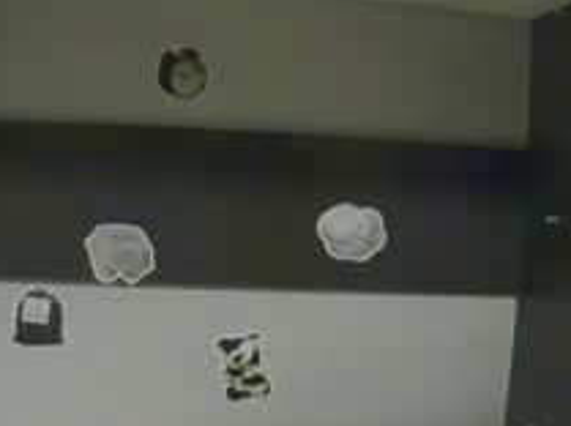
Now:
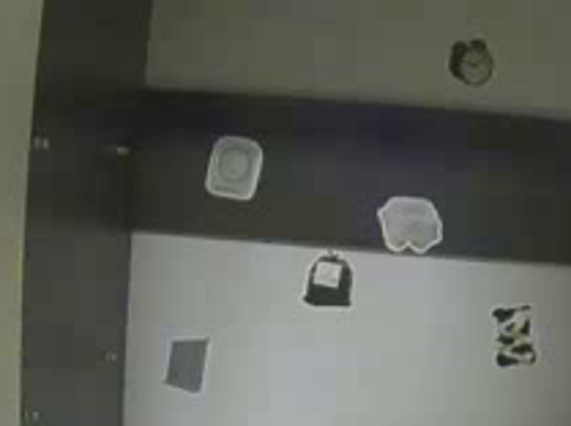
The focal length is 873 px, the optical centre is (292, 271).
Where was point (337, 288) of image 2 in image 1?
[48, 324]
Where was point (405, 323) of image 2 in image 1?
[126, 359]
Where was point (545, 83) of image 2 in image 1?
[267, 94]
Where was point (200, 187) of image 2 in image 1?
out of view
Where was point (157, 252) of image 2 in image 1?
out of view
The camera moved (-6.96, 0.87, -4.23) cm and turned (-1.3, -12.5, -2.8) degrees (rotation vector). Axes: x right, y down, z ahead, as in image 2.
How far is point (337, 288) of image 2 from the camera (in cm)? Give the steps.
Match in image 1: (48, 324)
Lens distortion: too large to triangulate
Estimated depth ≈ 62.3 cm
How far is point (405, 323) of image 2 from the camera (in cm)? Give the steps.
Match in image 1: (126, 359)
Lens distortion: too large to triangulate
Estimated depth ≈ 62.0 cm
